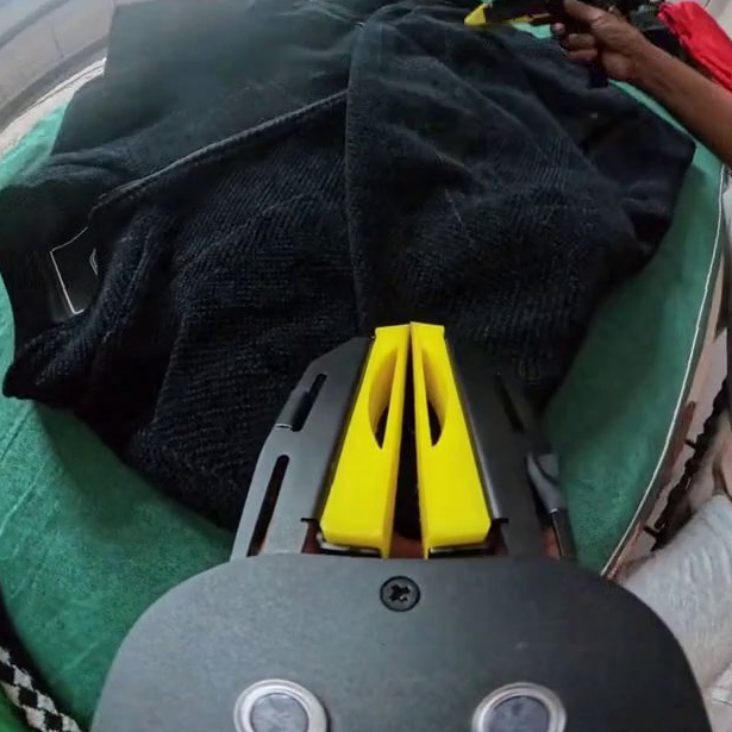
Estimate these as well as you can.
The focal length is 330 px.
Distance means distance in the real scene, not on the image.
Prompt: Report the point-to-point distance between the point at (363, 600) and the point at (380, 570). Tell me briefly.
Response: approx 6 millimeters

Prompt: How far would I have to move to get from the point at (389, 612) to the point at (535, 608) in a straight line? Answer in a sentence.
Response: I'd say 25 millimeters.

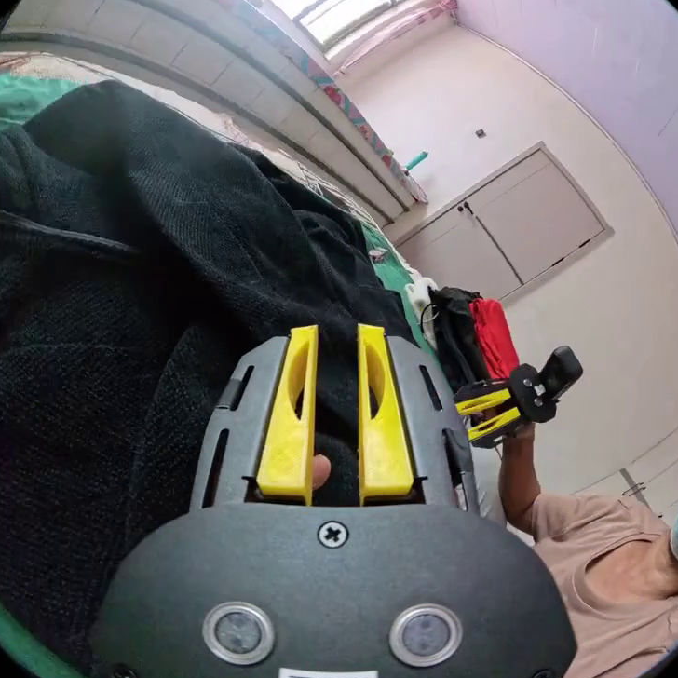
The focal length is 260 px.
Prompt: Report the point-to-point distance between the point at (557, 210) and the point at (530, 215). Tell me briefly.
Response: approx 283 millimeters

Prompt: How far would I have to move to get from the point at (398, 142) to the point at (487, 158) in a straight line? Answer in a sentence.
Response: I'd say 983 millimeters.

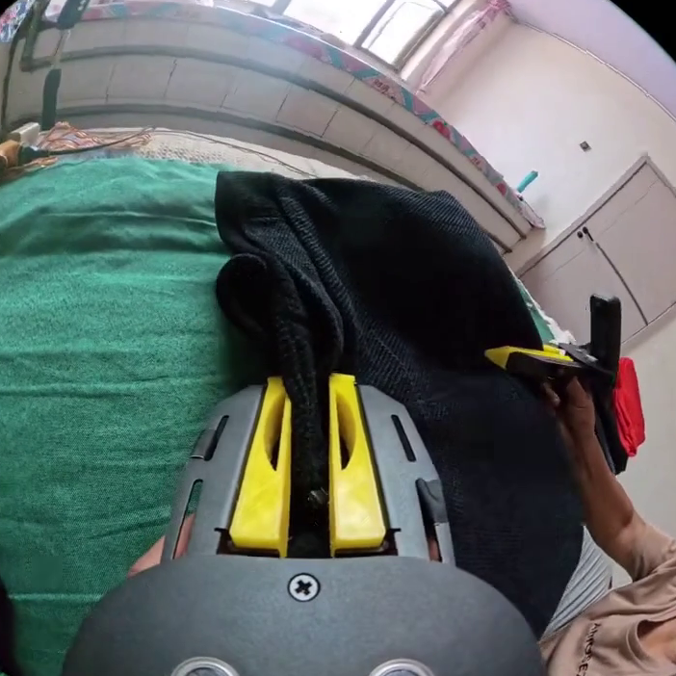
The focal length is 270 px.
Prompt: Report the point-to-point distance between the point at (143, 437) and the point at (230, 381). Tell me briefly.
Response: approx 72 millimeters

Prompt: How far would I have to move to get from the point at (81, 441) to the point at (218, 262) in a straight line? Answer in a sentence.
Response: I'd say 199 millimeters.

